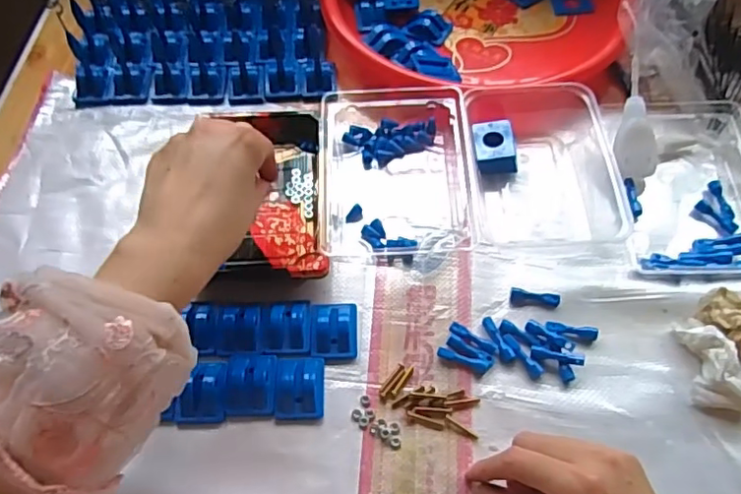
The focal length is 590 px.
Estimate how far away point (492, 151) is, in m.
0.49
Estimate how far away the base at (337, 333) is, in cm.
42.8
